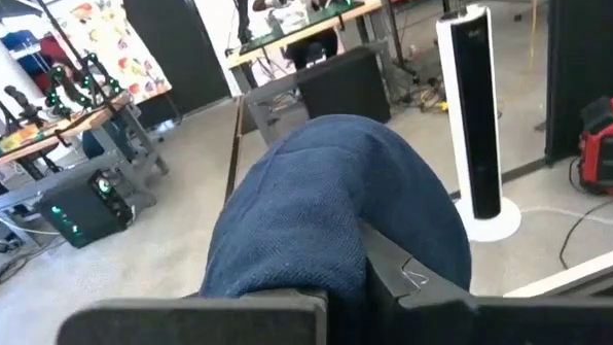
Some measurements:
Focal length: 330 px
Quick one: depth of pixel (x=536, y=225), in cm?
142

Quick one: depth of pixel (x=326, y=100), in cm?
246

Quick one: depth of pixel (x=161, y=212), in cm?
275

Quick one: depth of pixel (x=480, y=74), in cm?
114

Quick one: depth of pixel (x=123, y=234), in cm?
267

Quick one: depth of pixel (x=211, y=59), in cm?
440

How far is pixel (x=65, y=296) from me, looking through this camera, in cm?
224

